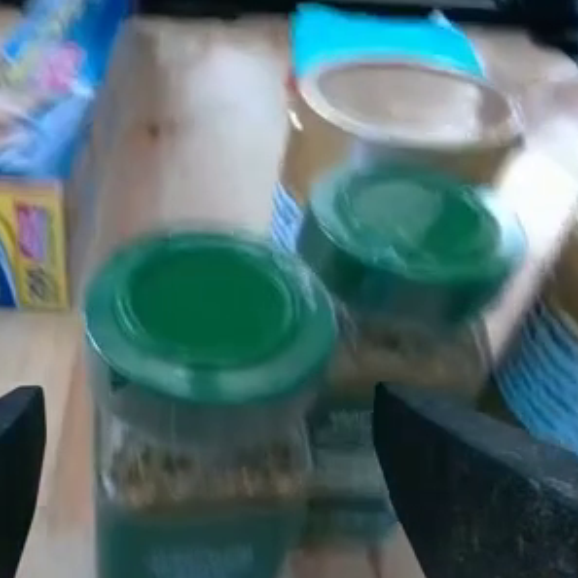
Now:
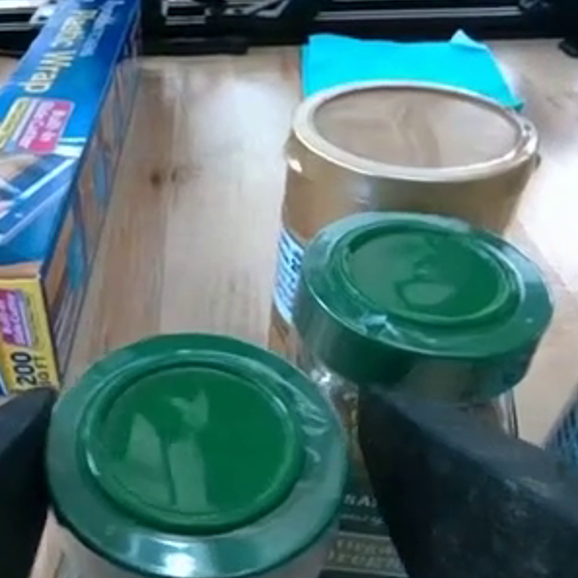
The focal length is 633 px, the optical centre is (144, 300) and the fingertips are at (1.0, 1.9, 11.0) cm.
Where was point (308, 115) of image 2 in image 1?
[313, 82]
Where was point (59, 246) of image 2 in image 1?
[77, 173]
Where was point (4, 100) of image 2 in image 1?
[18, 41]
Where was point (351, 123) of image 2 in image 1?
[352, 92]
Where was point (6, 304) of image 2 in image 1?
[29, 220]
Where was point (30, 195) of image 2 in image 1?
[49, 126]
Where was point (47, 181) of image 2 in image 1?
[64, 116]
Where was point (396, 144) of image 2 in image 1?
[393, 113]
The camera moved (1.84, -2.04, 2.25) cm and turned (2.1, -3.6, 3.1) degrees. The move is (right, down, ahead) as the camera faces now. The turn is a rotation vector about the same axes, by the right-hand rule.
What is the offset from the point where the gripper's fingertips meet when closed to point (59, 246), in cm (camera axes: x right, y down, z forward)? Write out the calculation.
In image 1: (77, 173)
Lens distortion: small
Without the rotation = (77, 173) rotated by (-2.1, 3.6, -3.1) degrees = (111, 200)
Disparity in x = 111 - 59 = 52 px
Pixels from centre = 111 - 144 = -33 px
Depth = (focal length * move right - pixels from centre * move ahead) / disparity = (633 * 1.84 - (-33) * 2.25) / 52 = (1164.72 - (-74.25)) / 52 = 1238.97 / 52 = 23.8 cm
Right of the camera = (x - centre x) * depth / focal length = (59 - 144) * 23.8 / 633 = -3.2 cm
Down from the camera = (y - centre y) * depth / focal length = (246 - 300) * 23.8 / 633 = -2.0 cm
From the fingertips = (right, down, depth) - fingertips = (-3.2, -2.0, 23.8) - (1.0, 1.9, 11.0) = (-4.2, -3.9, 12.8) cm
Between the fingers? no
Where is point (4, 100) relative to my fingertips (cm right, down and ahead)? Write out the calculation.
In image 1: (18, 41)
Lens distortion: small
Without the rotation = (18, 41) rotated by (-2.1, 3.6, -3.1) degrees = (48, 76)
Disparity in x = 48 - 4 = 44 px
Pixels from centre = 48 - 144 = -96 px
Depth = (focal length * move right - pixels from centre * move ahead) / disparity = (633 * 1.84 - (-96) * 2.25) / 44 = (1164.72 - (-216)) / 44 = 1380.72 / 44 = 31.4 cm
Right of the camera = (x - centre x) * depth / focal length = (4 - 144) * 31.4 / 633 = -6.9 cm
Down from the camera = (y - centre y) * depth / focal length = (100 - 300) * 31.4 / 633 = -9.9 cm
From the fingertips = (right, down, depth) - fingertips = (-6.9, -9.9, 31.4) - (1.0, 1.9, 11.0) = (-7.9, -11.8, 20.4) cm
Between the fingers? no
